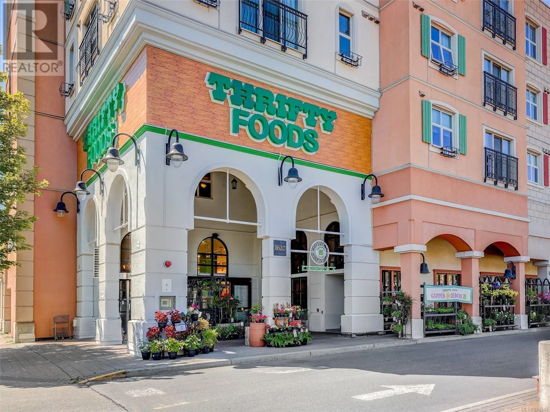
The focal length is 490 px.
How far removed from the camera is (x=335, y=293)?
19.8 m

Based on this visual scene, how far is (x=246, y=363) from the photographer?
38.5 feet

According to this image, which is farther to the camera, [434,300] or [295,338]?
[434,300]

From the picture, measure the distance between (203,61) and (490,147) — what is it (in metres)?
12.4

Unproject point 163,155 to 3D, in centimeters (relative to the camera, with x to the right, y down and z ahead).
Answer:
(-295, -135, 1308)

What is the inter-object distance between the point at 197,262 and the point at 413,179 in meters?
9.02

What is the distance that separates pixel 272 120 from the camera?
15469mm

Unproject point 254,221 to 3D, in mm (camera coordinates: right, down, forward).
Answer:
(-869, 677, 21312)

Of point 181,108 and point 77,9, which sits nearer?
point 181,108

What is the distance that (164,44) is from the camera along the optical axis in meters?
13.2

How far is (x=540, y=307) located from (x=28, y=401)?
20.5m

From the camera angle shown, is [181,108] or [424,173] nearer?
[181,108]

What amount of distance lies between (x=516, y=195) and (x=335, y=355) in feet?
40.1

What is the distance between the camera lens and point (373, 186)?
1759 centimetres

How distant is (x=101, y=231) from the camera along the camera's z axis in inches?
635

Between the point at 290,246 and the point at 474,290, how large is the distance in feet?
23.4

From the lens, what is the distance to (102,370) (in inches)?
413

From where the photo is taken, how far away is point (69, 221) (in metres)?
19.1

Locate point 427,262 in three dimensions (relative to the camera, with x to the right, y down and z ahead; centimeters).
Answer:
(621, 229, 2012)

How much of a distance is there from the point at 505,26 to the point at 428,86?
264 inches

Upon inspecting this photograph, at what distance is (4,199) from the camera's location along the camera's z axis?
1491 cm
